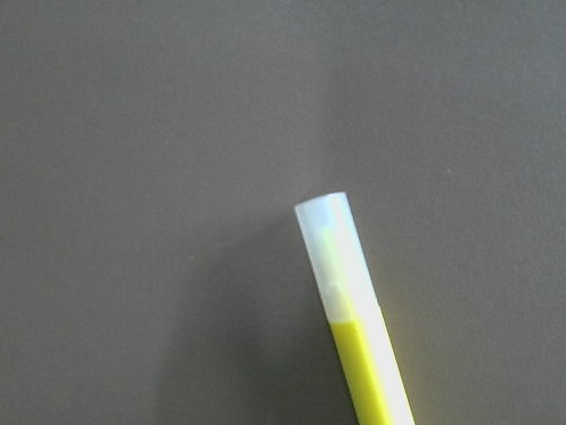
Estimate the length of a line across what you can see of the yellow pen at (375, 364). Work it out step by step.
Physical size ≈ 1.6 cm
Opposite edges: (343, 374), (396, 358)
Apparent size = √((396 − 343)² + (374 − 358)²) = 55 px
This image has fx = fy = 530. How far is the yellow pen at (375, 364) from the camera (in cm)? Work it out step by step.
Depth = focal length × physical size ÷ apparent size = 530 × 1.6 ÷ 55 = 15.4 cm
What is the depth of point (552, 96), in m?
0.160
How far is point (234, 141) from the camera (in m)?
0.159
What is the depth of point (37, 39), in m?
0.157
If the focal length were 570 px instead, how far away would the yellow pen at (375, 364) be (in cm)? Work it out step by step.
Depth = focal length × physical size ÷ apparent size = 570 × 1.6 ÷ 55 = 16.6 cm
